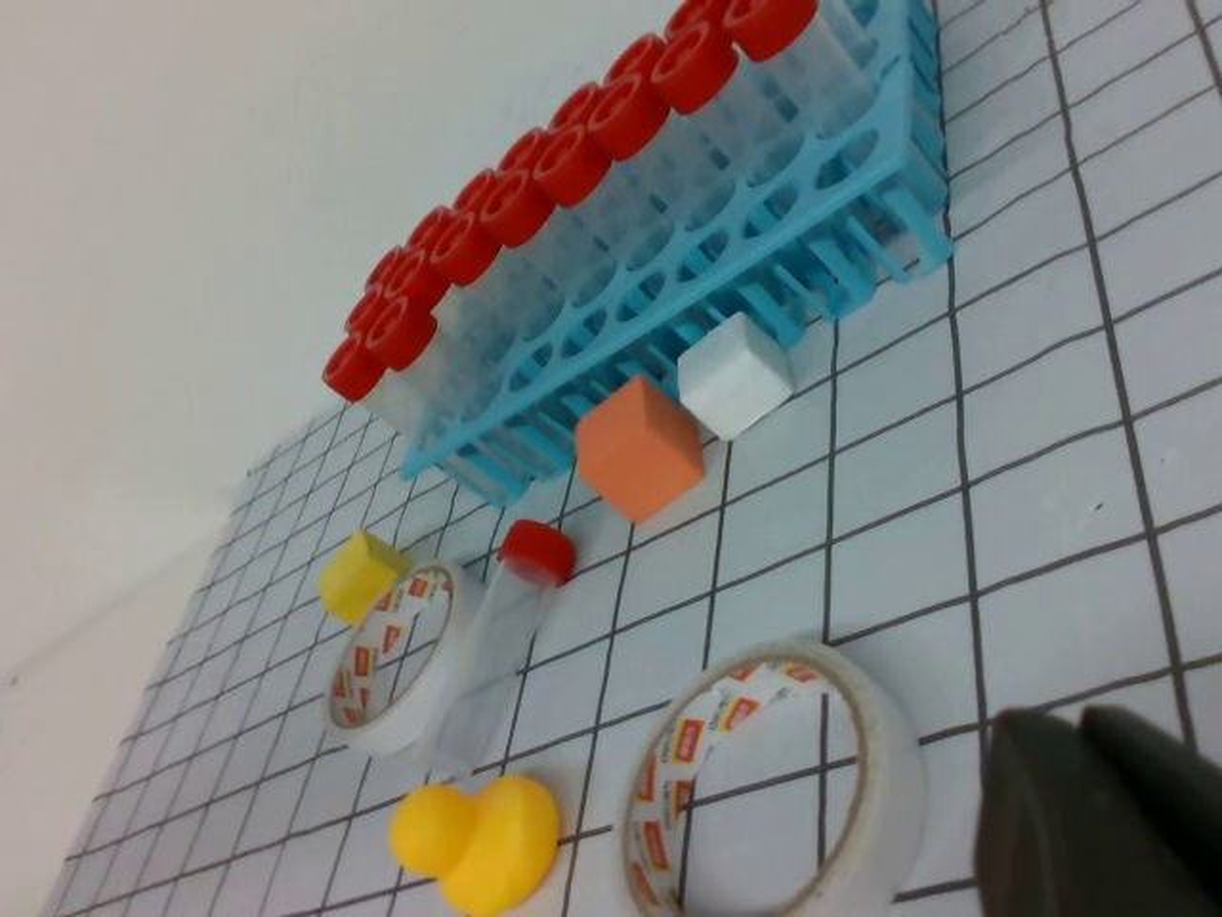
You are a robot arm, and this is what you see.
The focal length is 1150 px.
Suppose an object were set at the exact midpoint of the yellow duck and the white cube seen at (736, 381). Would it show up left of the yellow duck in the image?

no

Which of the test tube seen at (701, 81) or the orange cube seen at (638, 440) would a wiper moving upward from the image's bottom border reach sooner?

the orange cube

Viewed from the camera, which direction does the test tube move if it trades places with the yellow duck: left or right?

left

